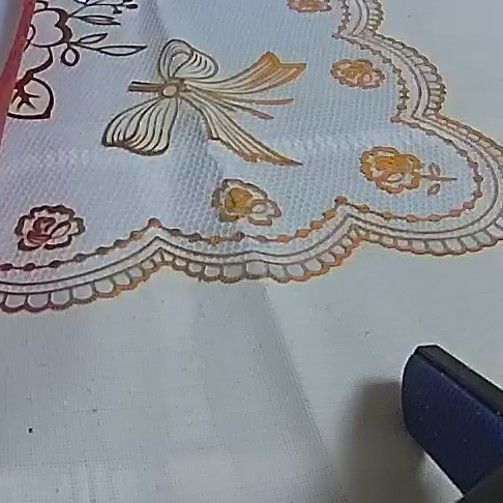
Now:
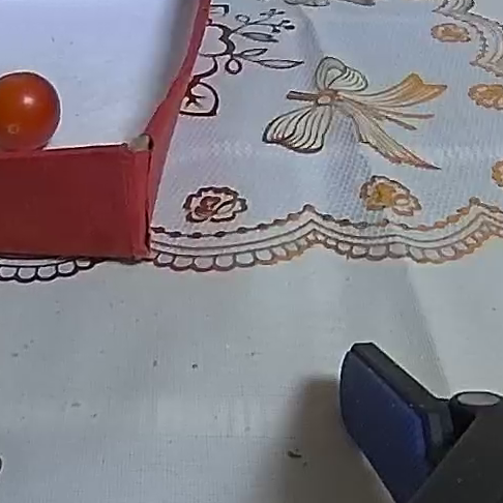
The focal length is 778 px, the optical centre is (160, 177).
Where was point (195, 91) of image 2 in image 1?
[27, 89]
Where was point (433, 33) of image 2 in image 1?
[289, 3]
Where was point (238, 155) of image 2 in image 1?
[74, 165]
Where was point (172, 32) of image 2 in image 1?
[2, 24]
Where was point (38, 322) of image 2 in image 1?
out of view
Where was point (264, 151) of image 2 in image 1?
[103, 157]
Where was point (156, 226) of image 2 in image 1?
out of view
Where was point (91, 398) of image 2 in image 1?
out of view
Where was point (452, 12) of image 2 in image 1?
out of view
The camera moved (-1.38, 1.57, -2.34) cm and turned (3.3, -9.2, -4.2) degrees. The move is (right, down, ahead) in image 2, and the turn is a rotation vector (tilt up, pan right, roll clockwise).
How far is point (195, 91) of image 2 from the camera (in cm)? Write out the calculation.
Match in image 1: (27, 89)
Lens distortion: small
With the camera's turn undone = (27, 89) rotated by (-3.3, 9.2, 4.2) degrees = (158, 130)
Shift in y = 130 − 91 = 39 px
Pixels from centre = 130 − 177 = -47 px
Depth = (focal length × move down − pixels from centre × move ahead) ÷ shift = (778 × 1.57 − (-47) × (-2.34)) ÷ 39 = (1221.46 − 109.98) ÷ 39 = 1111.48 ÷ 39 = 28.5 cm
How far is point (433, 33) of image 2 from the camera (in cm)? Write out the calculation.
Match in image 1: (289, 3)
Lens distortion: too large to triangulate
Estimated depth ≈ 31.8 cm
